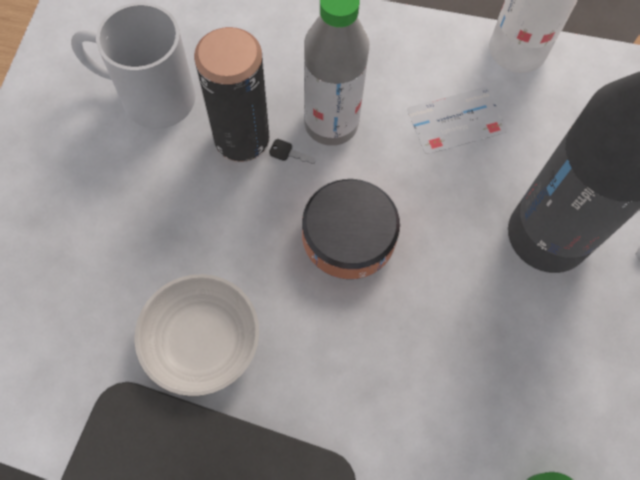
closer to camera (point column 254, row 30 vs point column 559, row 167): Point column 559, row 167.
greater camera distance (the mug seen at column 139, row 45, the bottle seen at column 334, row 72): The mug.
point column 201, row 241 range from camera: 62 centimeters.
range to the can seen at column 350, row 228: 59 centimeters.
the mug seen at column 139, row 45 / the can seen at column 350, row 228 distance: 27 centimeters.
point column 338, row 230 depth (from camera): 59 centimeters.
